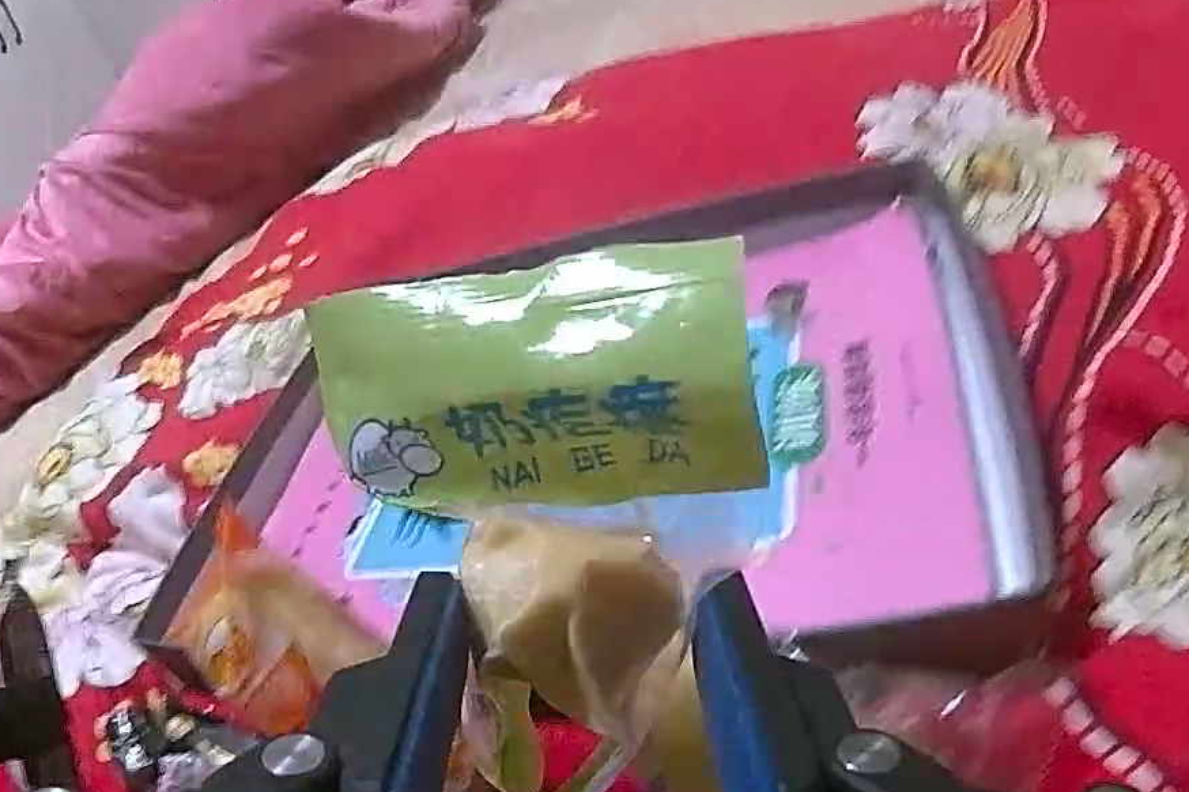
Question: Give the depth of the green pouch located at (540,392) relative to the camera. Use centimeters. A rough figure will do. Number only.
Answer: 12

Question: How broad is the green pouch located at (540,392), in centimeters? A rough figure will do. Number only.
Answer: 4

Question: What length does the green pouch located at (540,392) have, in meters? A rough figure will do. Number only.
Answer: 0.07

